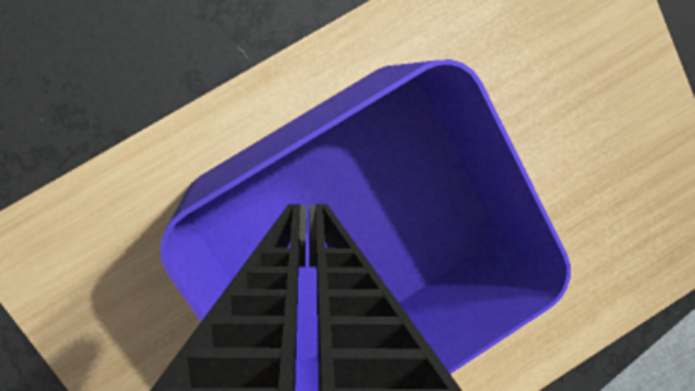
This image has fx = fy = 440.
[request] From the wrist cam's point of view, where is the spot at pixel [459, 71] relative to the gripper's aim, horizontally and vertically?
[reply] right 6.8 cm / up 1.5 cm
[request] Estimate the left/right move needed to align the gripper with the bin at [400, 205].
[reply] right 5.6 cm
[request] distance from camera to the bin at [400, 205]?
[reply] 26.7 cm
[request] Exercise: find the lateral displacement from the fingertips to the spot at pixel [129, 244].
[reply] left 10.1 cm
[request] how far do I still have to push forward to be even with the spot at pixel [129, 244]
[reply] 10.6 cm
